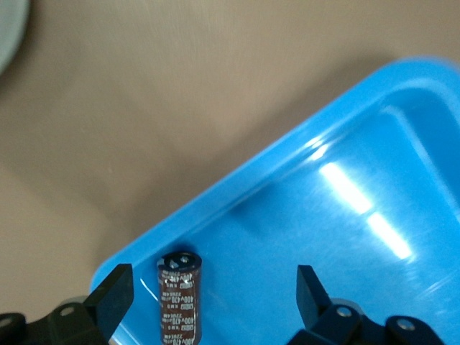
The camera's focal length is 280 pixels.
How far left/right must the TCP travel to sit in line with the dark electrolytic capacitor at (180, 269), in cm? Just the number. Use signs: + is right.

-2

